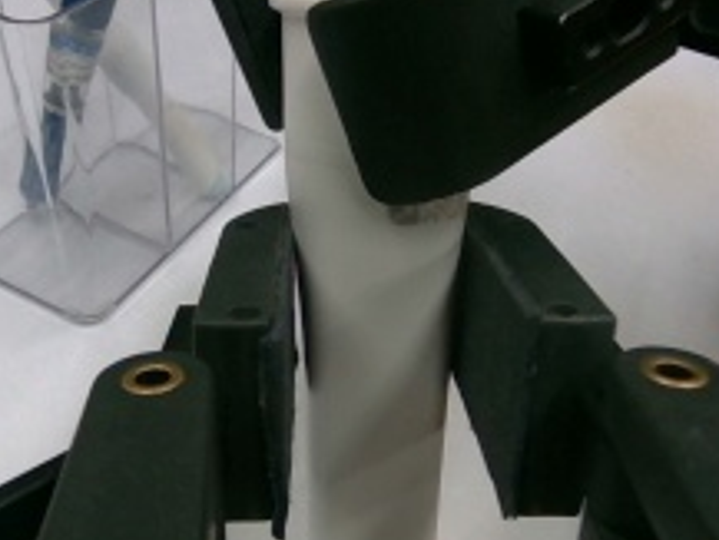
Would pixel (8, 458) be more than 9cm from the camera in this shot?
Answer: yep
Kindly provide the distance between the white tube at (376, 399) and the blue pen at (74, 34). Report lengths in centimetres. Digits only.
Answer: 13
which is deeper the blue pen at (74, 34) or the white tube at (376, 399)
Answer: blue pen
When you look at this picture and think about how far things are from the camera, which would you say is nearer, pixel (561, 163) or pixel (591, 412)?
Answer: pixel (591, 412)
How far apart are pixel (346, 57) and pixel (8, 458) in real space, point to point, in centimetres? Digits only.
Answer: 17
